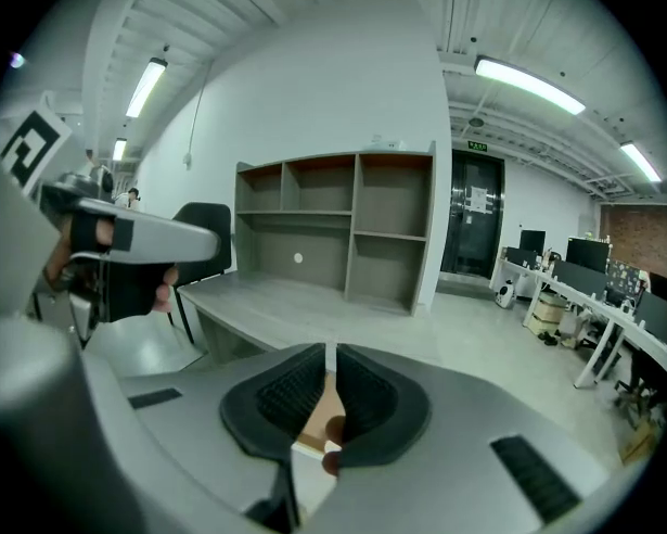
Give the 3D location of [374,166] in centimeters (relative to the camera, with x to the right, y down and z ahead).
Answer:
(16.2, -39.4, 57.4)

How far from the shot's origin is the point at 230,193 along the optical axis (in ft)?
2.957

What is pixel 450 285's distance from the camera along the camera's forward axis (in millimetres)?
2610

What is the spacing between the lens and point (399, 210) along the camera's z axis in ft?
1.930

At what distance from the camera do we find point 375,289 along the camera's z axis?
2.276 feet

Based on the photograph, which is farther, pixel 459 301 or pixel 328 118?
pixel 459 301

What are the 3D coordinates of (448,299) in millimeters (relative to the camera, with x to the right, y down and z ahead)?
(1909, 532, 2375)

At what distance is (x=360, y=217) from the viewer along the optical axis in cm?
60.8

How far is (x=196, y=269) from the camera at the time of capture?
0.718 m

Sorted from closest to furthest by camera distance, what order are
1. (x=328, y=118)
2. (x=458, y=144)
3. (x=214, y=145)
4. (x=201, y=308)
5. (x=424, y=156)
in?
(x=424, y=156), (x=201, y=308), (x=328, y=118), (x=214, y=145), (x=458, y=144)

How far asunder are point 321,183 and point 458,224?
3.048 metres

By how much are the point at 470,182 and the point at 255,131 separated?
3.426 metres

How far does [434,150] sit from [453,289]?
2951 mm

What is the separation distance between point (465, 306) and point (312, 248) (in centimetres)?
258.3

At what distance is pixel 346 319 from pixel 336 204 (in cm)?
46.7

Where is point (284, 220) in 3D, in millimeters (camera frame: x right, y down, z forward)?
(-245, -232, 785)

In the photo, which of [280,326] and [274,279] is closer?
[280,326]

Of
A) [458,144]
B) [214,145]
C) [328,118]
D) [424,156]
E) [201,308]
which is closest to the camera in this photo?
[424,156]

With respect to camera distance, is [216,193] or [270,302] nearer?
[270,302]

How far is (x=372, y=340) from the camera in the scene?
412 mm

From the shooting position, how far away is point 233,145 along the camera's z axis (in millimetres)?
817

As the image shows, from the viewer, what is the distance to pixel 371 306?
23.70 inches

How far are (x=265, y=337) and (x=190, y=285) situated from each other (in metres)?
0.549
